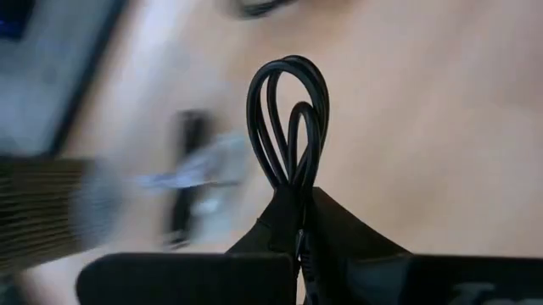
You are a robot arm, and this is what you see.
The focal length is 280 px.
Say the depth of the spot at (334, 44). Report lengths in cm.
That's 24.1 cm.
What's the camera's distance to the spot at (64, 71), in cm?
About 39.7 cm.
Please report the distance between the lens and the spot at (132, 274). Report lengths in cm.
That's 3.5 cm.
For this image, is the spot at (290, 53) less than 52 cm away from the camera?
yes
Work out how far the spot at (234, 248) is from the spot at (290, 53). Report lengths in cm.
22.8 cm or so.
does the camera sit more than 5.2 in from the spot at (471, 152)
yes
